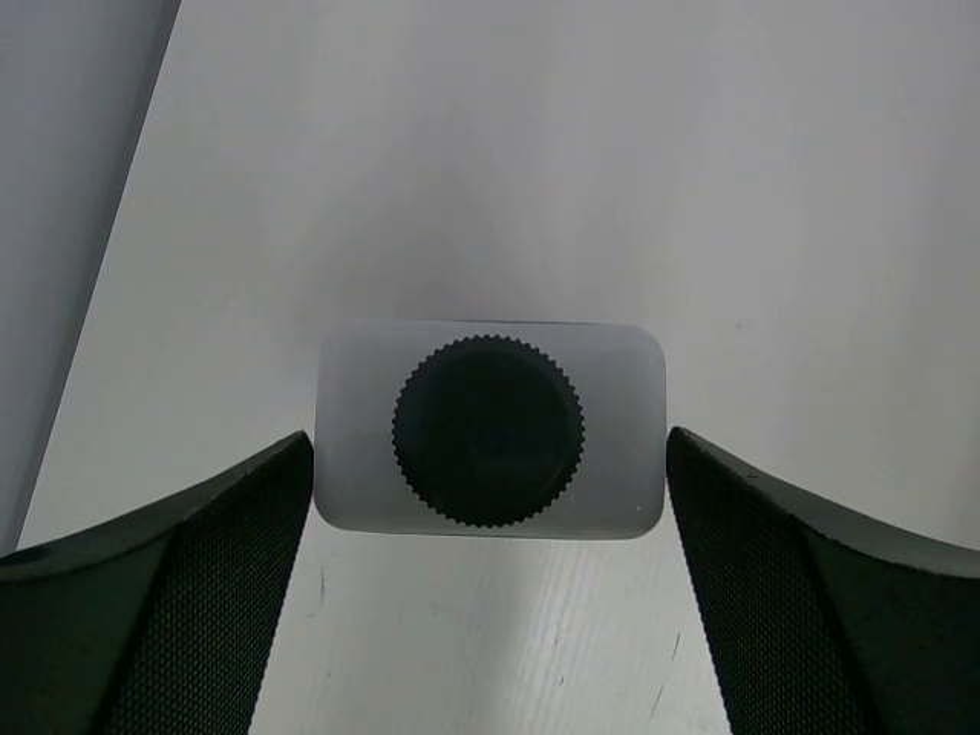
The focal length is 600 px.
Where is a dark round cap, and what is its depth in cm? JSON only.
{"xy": [487, 432], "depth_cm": 10.6}
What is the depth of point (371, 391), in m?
0.124
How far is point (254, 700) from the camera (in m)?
0.113
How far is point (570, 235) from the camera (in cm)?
28.6
